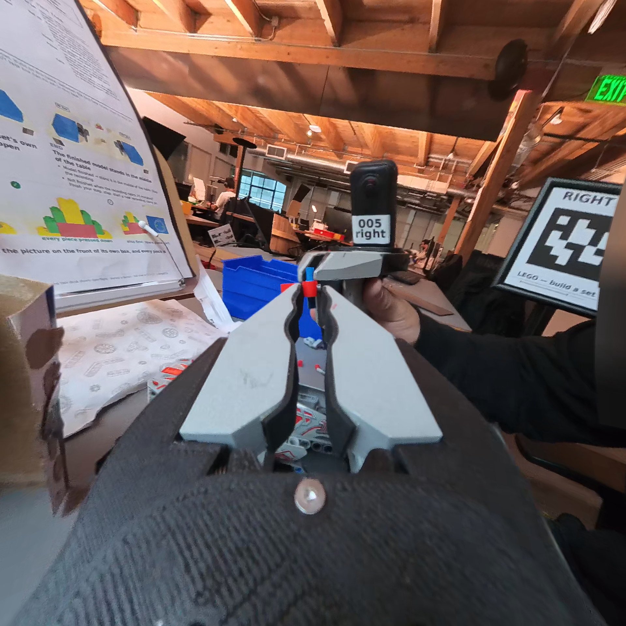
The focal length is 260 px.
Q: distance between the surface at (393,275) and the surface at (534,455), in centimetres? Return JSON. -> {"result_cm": 92.0}
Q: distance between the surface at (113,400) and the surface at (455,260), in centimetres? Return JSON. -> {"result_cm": 324.7}
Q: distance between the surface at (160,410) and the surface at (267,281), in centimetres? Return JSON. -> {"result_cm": 40.9}
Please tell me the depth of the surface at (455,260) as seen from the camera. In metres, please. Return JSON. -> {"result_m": 2.890}
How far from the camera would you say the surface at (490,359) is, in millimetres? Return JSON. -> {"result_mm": 326}
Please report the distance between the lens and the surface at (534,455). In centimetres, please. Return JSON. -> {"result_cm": 40.2}
